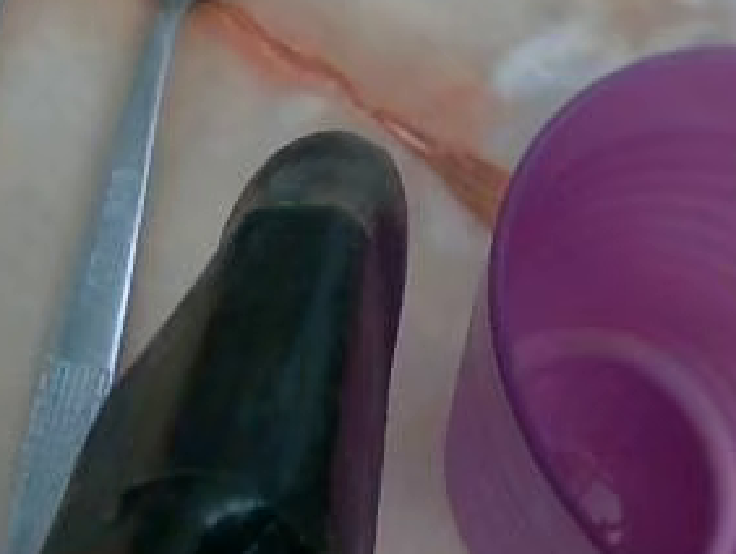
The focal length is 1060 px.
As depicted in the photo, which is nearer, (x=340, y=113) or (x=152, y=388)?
(x=152, y=388)

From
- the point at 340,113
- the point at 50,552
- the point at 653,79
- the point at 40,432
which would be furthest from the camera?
the point at 340,113

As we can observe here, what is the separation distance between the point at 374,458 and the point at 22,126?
0.141 m

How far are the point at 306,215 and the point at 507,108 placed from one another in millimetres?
146

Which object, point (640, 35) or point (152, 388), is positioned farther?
point (640, 35)

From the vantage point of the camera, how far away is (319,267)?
0.236 ft

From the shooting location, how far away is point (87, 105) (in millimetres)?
198

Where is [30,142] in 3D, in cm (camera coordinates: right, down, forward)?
(-6.2, -2.5, 19.3)

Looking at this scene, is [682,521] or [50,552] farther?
[682,521]

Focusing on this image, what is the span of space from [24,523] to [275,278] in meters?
0.114

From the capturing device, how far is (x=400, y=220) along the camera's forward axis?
3.57 inches

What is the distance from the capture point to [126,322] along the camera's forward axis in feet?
0.601

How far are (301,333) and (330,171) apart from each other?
0.021 meters

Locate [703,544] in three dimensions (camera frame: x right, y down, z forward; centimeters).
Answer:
(5.7, 4.5, 17.8)

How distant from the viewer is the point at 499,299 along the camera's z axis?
0.378 feet

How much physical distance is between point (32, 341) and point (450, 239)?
7.7 cm

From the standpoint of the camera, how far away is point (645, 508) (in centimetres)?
18.2

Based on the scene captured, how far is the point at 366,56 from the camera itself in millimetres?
214

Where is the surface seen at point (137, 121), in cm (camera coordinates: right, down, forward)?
(-4.4, -3.0, 19.8)

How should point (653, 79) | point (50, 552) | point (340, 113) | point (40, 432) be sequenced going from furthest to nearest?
1. point (340, 113)
2. point (40, 432)
3. point (653, 79)
4. point (50, 552)

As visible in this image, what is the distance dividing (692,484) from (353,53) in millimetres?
107

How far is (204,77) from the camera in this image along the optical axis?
0.675 ft

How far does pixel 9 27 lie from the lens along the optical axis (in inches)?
7.94
